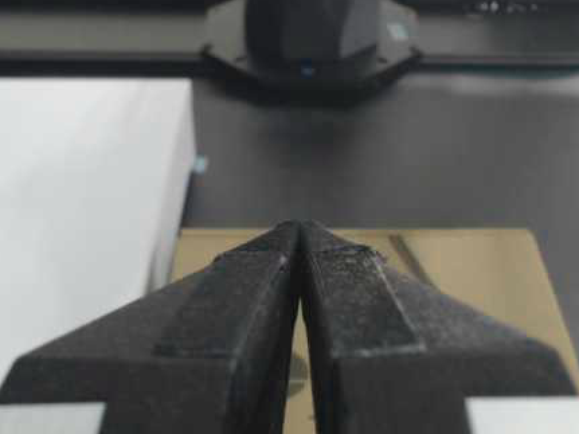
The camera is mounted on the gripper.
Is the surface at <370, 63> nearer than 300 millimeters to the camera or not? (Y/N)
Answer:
N
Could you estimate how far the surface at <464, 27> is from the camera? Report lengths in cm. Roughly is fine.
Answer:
Depth: 78 centimeters.
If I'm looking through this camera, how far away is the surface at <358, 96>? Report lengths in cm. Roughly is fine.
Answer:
It's 66 centimeters away.
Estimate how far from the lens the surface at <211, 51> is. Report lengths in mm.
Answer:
It's roughly 658 millimeters from the lens.
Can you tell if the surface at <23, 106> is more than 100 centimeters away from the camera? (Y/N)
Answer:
N
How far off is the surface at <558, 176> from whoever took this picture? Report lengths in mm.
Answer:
It's roughly 561 millimeters from the lens.
